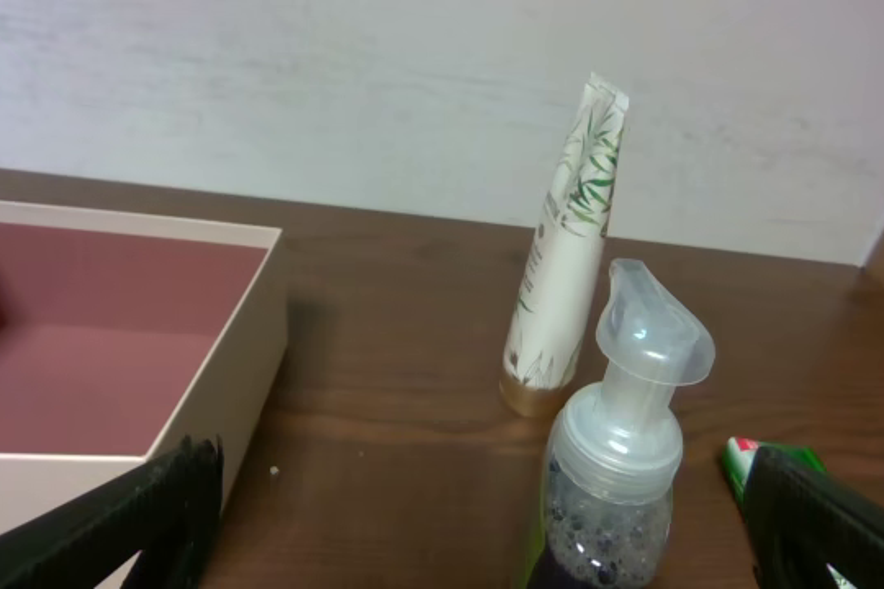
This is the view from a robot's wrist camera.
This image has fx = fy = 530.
1. How wide must the gripper open to fit around the white leaf-printed tube at (549,318)? Tell me briefly.
I'd say 1.5 in.
2. How long is the white leaf-printed tube at (549,318) at its longest point? Tell me briefly.
8.1 in, roughly.
3. Nearer to camera: the white leaf-printed tube at (549,318), or the bottle at (614,442)? Tell me briefly.
The bottle is in front.
